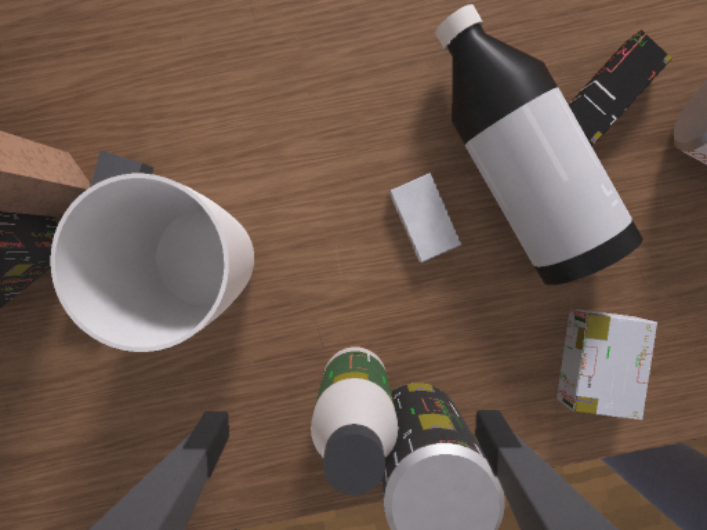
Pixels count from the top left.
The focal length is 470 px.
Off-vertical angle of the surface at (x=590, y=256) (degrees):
70 deg
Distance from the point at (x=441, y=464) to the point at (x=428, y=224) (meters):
0.172 m
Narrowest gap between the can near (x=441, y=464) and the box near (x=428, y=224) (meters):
0.095 m
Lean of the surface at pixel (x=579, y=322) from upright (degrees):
1 deg
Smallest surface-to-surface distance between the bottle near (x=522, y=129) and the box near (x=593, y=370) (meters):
0.034 m
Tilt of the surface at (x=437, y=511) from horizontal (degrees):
0 deg
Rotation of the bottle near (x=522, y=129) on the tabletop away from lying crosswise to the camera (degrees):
60 deg
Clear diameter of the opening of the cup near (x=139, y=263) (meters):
0.093 m
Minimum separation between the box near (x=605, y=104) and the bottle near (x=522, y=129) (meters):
0.007 m
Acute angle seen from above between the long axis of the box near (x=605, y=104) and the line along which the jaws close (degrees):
48 deg
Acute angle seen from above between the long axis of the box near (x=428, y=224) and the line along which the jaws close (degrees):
66 deg
